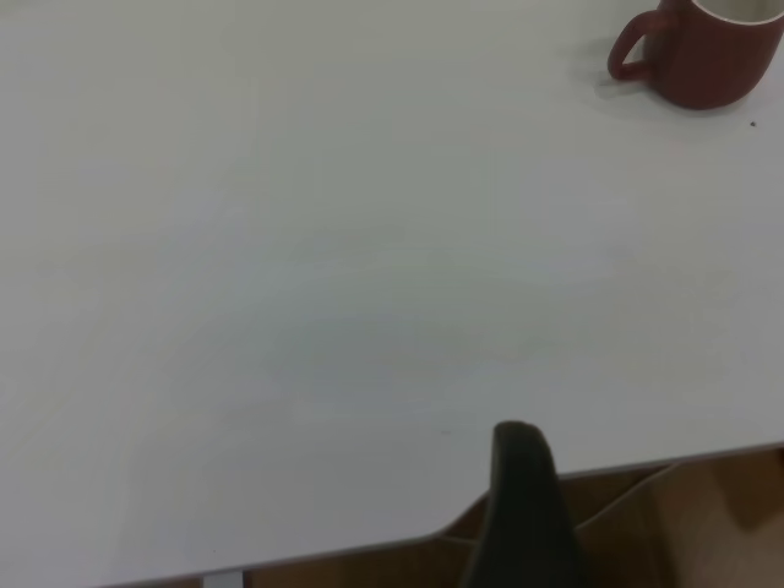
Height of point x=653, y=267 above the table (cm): 0
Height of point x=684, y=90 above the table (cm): 2
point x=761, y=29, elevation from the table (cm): 9
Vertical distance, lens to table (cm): 46
